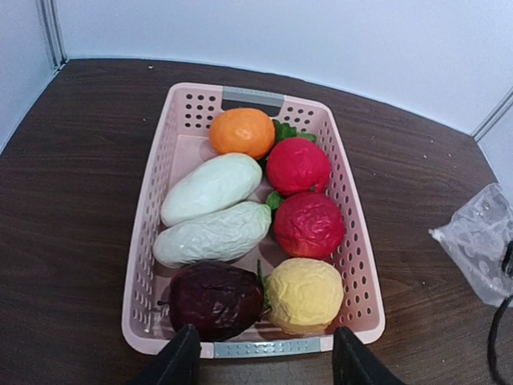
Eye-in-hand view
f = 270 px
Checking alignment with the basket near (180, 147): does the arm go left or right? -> left
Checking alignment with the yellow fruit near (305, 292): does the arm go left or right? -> right
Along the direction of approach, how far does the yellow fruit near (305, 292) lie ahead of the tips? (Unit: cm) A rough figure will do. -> ~10 cm
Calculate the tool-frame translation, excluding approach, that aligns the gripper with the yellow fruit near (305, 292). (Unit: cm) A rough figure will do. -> right: 3 cm and down: 7 cm
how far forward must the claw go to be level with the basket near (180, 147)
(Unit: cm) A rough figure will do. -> ~28 cm
